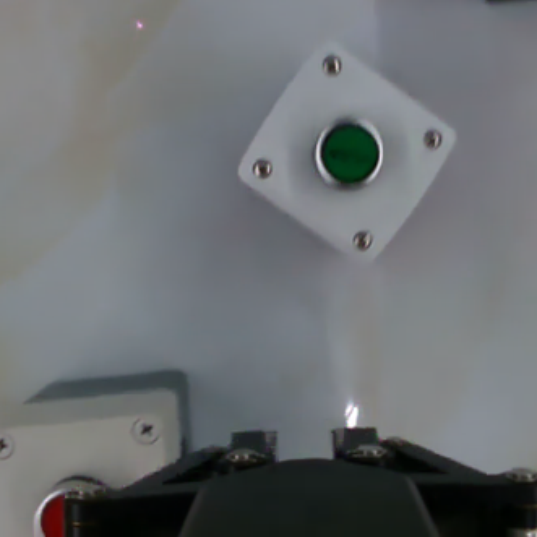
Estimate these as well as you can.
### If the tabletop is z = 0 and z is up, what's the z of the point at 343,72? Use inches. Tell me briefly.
The point at 343,72 is 2.9 in above the tabletop.

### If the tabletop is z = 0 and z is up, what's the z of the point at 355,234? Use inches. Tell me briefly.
Measured up from the tabletop, the point at 355,234 is at 2.8 in.

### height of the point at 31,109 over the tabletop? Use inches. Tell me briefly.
Measured up from the tabletop, the point at 31,109 is at 0.0 in.

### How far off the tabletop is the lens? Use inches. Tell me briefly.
The camera is 15.3 in above the tabletop.

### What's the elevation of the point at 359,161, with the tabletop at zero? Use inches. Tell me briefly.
The point at 359,161 is 3.3 in above the tabletop.

